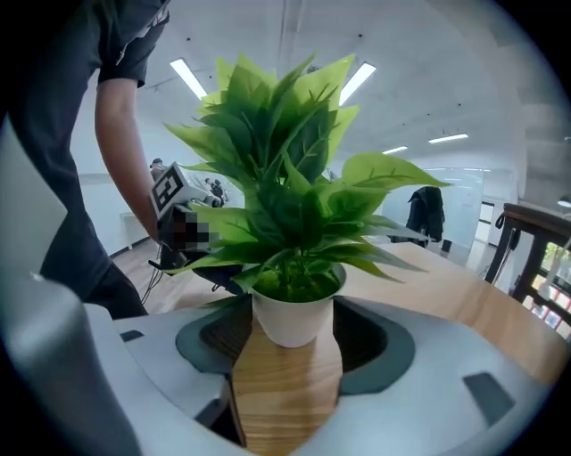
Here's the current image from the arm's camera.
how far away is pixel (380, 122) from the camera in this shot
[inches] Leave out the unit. 129.0
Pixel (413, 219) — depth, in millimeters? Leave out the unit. 1304
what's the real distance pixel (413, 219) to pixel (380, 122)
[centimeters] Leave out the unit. 432.0
